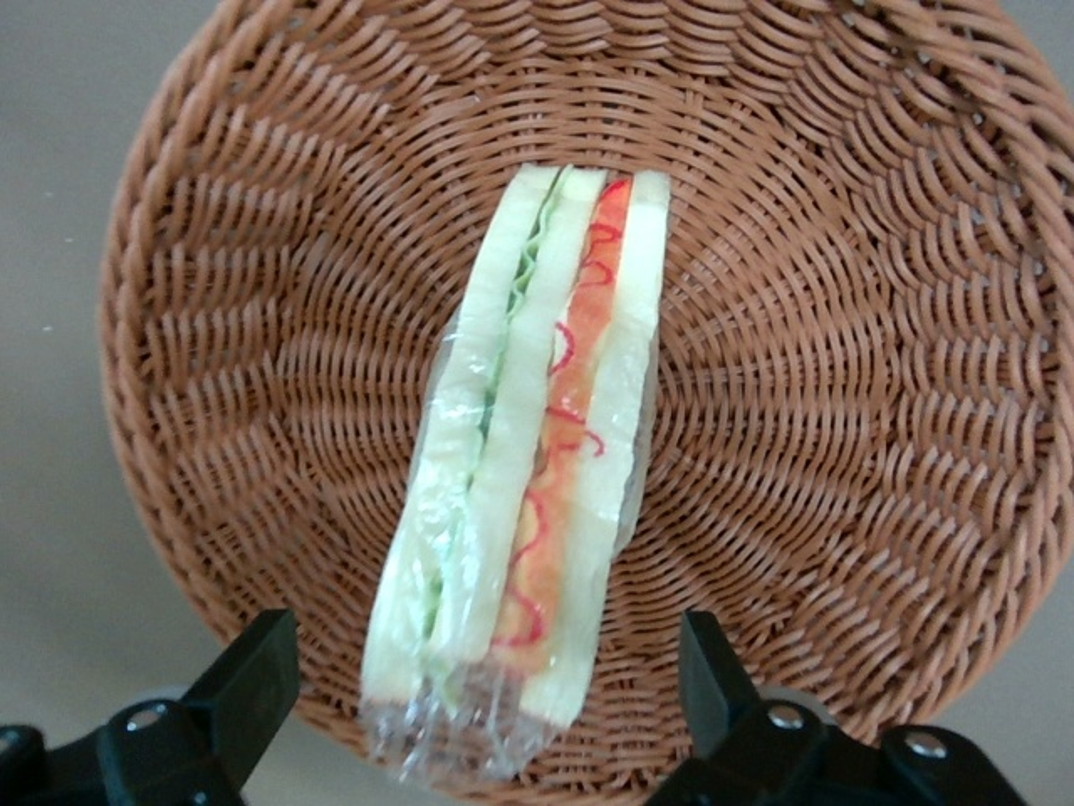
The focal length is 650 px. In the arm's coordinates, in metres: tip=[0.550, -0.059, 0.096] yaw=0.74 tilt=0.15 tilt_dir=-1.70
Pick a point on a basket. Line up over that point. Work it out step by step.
Basket: pixel (860, 486)
Spot straight below the gripper: (493, 620)
Error right in the image ≈ 0.115 m
Error up in the image ≈ 0.009 m
Image right, in the arm's axes = (cos(yaw), sin(yaw)) = (cos(0.74), sin(0.74)) = (0.738, 0.674)
Image up, in the arm's axes = (-sin(yaw), cos(yaw)) = (-0.674, 0.738)
Move = error right × image right + error up × image up = 0.115 × (0.738, 0.674) + 0.009 × (-0.674, 0.738) = (0.079, 0.084) m
Goal = tip + move = (0.550, -0.059) + (0.079, 0.084) = (0.629, 0.025) m
Distance to move = √(0.079² + 0.084²) = 0.115 m
Lined up before the move (within 0.02 m)? 0.115 ≥ 0.02, so no
